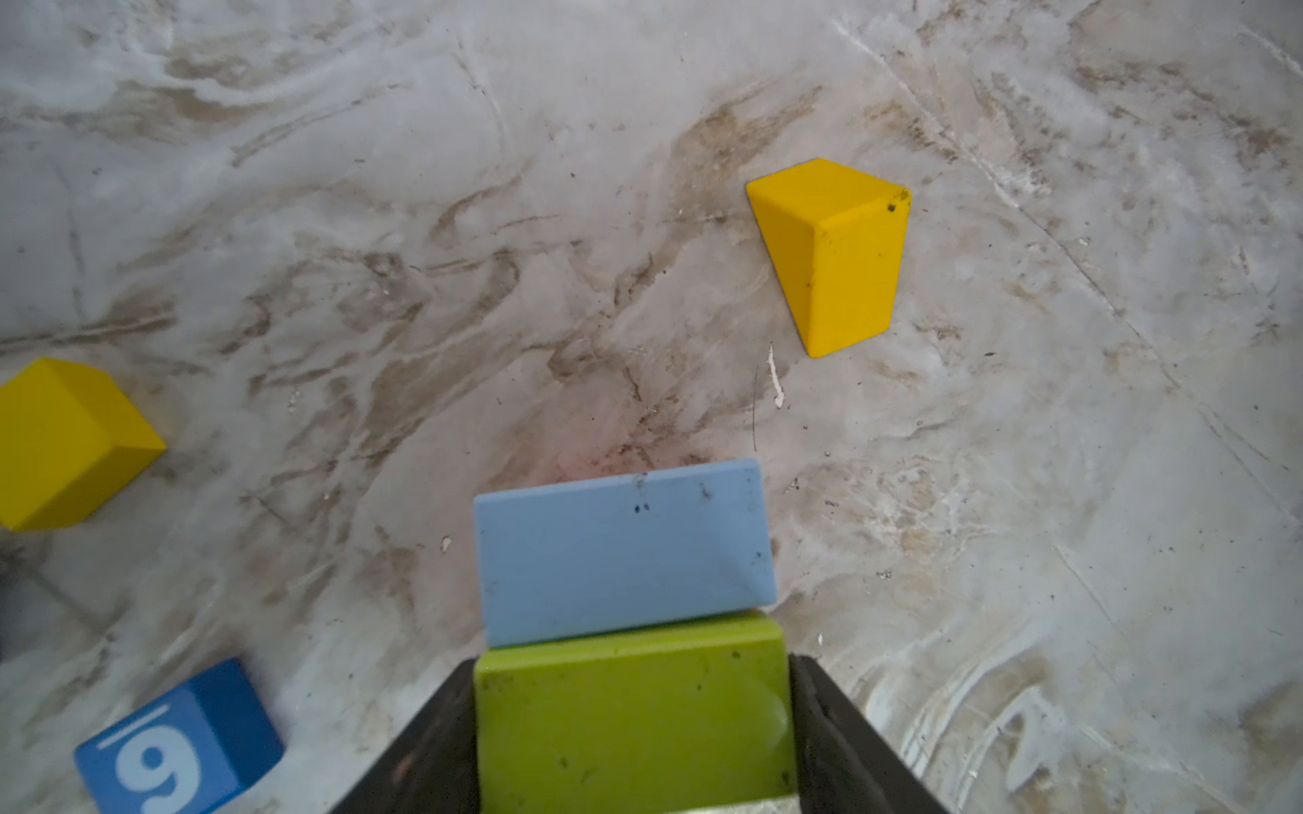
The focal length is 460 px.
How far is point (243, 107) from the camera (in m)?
0.140
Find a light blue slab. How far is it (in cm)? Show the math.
Pixel: (624, 553)
Opposite edges: (478, 573), (768, 534)
Apparent size = √((768 - 478)² + (573 - 534)²) = 293 px
True size ≈ 6.0 cm
Depth = focal length · true size / apparent size = 460 · 6.0 / 293 = 9.4 cm
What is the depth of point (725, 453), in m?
0.144
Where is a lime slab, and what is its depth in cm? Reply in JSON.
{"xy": [635, 726], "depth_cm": 8.5}
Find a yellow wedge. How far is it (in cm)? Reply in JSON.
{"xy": [828, 257], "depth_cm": 12.7}
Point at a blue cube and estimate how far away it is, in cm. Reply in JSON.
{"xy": [180, 739], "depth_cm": 11.3}
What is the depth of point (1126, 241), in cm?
16.1
